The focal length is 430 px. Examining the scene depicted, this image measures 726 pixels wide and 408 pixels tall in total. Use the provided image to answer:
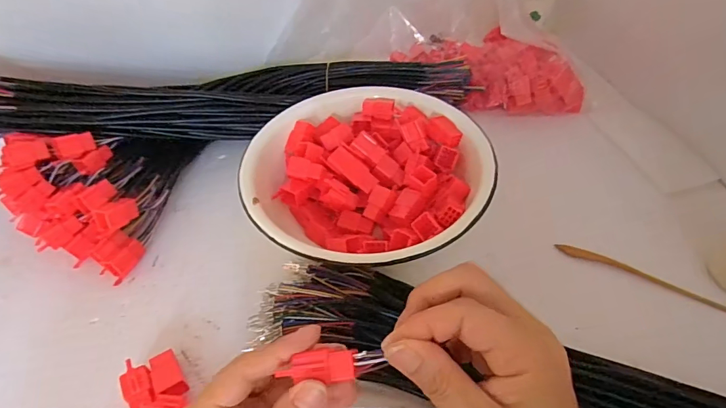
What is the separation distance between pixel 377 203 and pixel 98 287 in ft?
0.830

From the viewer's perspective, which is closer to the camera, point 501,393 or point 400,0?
point 501,393

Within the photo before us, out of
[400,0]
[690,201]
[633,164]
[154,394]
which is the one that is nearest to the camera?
[154,394]

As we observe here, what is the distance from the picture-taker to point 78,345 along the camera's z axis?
33.6 cm

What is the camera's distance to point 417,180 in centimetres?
36.8

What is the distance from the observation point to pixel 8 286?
379 millimetres

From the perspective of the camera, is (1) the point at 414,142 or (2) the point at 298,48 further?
(2) the point at 298,48

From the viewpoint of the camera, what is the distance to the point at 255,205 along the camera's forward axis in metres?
0.340

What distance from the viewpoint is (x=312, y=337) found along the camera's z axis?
0.219 meters

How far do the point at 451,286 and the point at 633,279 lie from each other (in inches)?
8.91

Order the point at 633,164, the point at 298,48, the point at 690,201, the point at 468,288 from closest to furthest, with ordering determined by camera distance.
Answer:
1. the point at 468,288
2. the point at 690,201
3. the point at 633,164
4. the point at 298,48

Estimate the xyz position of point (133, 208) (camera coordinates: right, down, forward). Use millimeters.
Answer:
(-206, 4, 381)

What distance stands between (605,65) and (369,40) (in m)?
0.352

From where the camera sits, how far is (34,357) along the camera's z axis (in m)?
0.333

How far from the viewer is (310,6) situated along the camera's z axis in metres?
0.544

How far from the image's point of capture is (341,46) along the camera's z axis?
56.9cm

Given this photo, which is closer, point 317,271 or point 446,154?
point 317,271

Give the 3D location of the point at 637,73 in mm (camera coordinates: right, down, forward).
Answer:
(375, -178, 581)

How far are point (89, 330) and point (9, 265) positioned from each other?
0.122 metres

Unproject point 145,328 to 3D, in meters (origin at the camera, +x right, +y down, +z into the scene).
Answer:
(-0.176, 0.101, 0.344)

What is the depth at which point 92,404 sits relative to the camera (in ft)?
0.991

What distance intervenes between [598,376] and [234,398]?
22.2 centimetres

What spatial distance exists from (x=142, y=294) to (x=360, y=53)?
39.4cm
